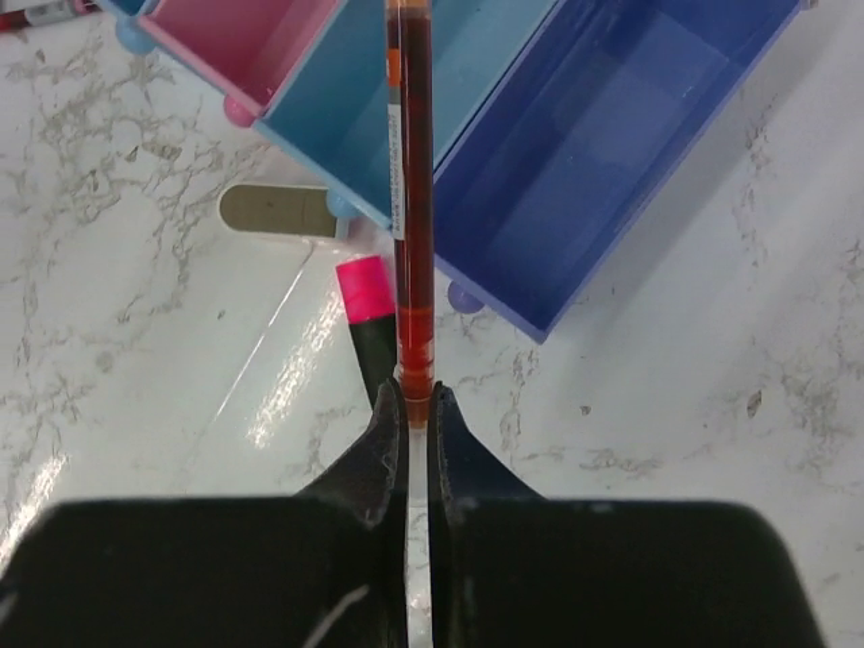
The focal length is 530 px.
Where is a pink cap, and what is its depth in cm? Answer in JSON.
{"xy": [367, 296], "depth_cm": 27.8}
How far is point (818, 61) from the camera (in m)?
0.249
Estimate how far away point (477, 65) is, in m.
0.275
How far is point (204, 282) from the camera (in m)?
0.311
